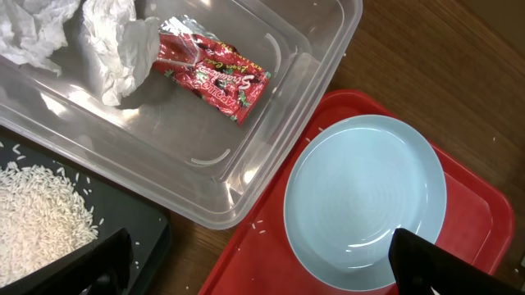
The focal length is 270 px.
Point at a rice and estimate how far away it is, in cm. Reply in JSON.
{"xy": [46, 220], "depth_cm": 23.9}
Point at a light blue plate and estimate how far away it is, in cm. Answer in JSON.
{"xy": [367, 188], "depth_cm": 29.4}
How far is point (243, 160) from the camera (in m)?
0.265
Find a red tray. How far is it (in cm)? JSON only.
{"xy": [257, 269], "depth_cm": 27.7}
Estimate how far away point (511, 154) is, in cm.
33.1
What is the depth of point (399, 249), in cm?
9.0
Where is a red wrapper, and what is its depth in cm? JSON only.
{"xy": [203, 62], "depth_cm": 23.3}
